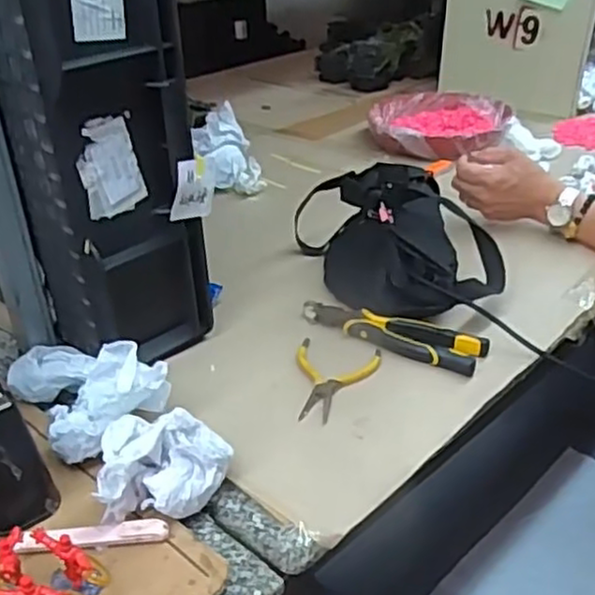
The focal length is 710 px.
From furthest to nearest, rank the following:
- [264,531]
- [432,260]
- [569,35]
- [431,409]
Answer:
[569,35]
[432,260]
[431,409]
[264,531]

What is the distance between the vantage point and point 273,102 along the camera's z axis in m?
1.685

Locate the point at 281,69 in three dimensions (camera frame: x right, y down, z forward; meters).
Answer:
(-0.046, -0.605, 1.974)

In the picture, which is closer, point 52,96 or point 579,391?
point 52,96

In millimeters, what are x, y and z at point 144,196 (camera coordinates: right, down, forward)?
(-140, -91, 653)

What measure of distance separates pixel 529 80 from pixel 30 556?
4.614ft

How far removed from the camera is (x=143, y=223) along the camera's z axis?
65.8cm

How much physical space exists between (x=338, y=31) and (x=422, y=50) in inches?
18.25

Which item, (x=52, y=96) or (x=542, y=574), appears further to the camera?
(x=542, y=574)

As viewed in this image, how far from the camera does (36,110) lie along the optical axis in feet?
1.865

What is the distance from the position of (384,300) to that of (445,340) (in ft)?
0.279

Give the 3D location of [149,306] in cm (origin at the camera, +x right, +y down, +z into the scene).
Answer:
(-14.5, 1.0, 68.5)

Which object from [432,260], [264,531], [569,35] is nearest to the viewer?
[264,531]

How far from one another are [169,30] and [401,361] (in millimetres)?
364

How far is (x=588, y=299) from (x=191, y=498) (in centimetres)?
53.5

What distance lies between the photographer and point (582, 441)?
992 mm

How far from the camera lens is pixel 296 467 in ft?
1.900

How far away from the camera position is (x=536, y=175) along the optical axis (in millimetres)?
940

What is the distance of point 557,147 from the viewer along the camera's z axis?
1.263m

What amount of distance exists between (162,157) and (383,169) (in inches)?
11.52

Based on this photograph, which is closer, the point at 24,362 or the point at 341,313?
the point at 24,362

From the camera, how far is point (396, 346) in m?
0.719

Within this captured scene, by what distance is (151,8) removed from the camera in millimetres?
587
